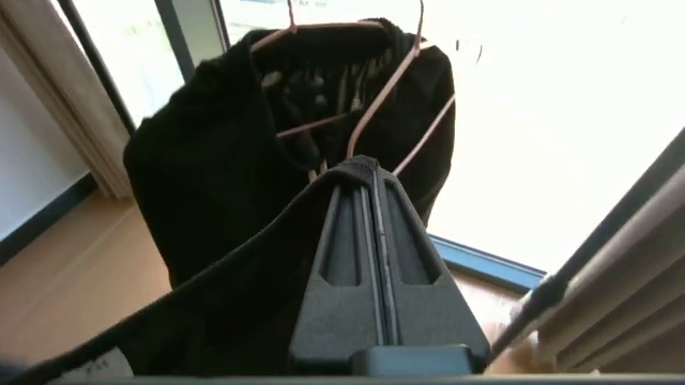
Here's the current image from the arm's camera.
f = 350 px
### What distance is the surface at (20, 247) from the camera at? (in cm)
149.9

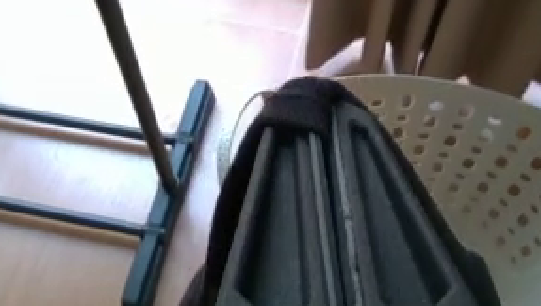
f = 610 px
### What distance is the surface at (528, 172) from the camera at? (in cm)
76.2

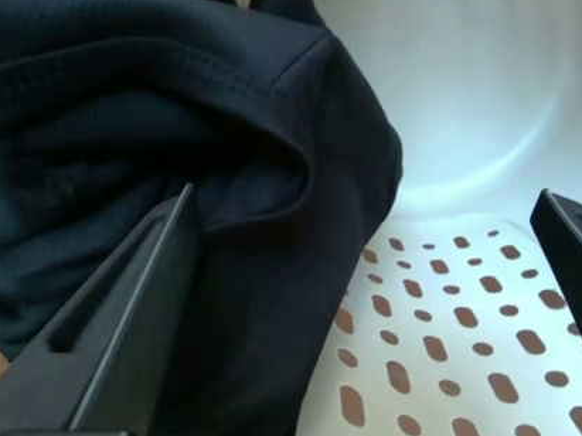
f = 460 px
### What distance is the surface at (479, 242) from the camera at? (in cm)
36.7

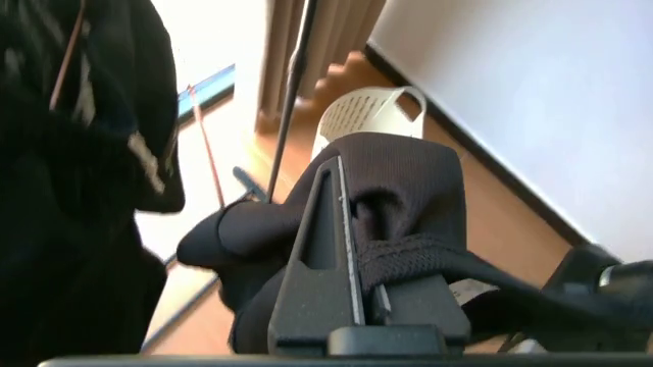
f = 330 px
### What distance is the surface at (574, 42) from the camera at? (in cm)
115.8

